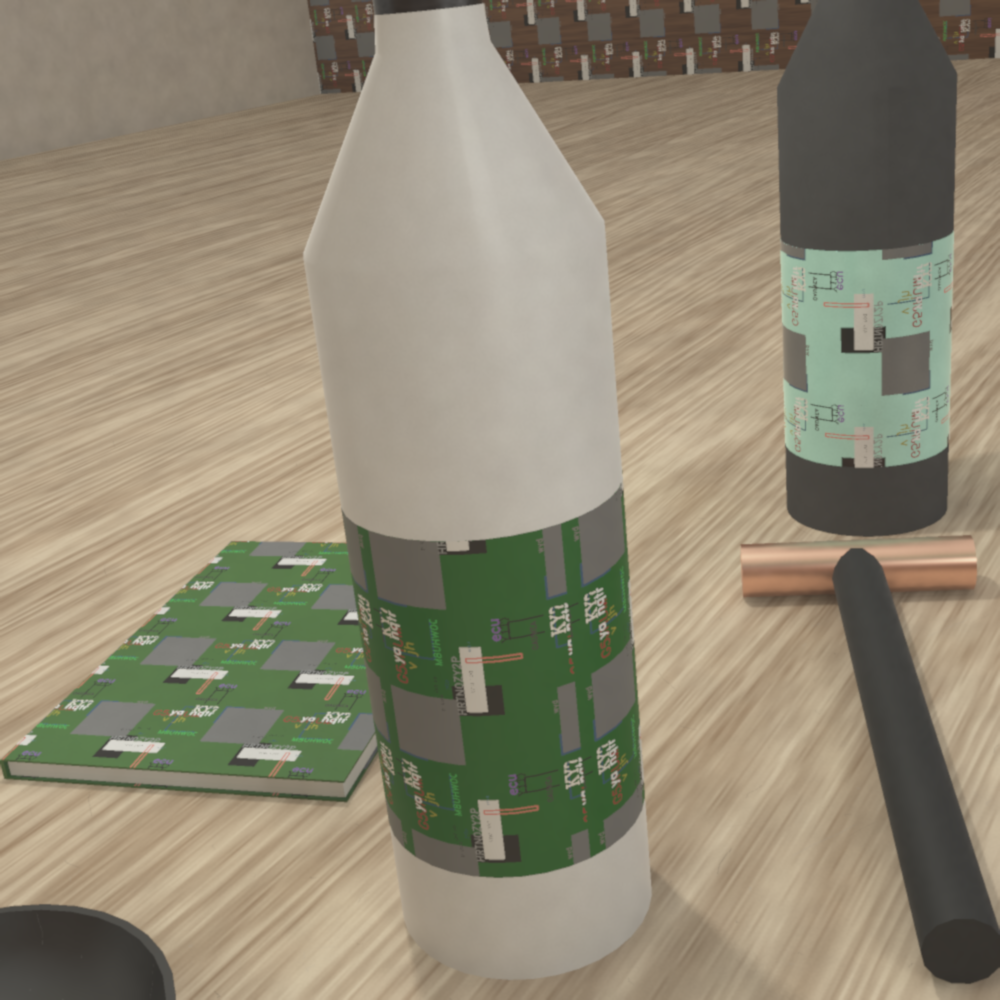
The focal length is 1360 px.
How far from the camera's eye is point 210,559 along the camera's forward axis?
0.79 metres

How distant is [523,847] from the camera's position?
1.384 feet

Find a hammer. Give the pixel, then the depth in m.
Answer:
[900, 725], 0.511 m

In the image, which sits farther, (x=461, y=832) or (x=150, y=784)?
(x=150, y=784)

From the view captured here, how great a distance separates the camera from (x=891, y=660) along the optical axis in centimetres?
55.7

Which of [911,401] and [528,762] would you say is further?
[911,401]

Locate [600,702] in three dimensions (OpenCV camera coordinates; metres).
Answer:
(0.031, 0.062, 0.417)

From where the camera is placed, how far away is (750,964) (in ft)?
1.43

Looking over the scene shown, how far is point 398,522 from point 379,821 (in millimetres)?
186

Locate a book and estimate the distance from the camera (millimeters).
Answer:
(225, 688), 624 millimeters

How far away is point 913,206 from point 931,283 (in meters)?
0.04

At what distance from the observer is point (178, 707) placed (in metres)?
0.61

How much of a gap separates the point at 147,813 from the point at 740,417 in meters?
0.53

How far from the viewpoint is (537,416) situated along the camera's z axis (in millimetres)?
375

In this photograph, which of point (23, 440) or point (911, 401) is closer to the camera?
point (911, 401)

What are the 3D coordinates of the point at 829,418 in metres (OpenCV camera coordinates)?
(0.174, -0.043, 0.718)

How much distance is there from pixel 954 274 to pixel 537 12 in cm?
261.4

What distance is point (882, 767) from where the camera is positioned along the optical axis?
50.0 centimetres

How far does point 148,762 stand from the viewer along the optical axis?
1.869 feet
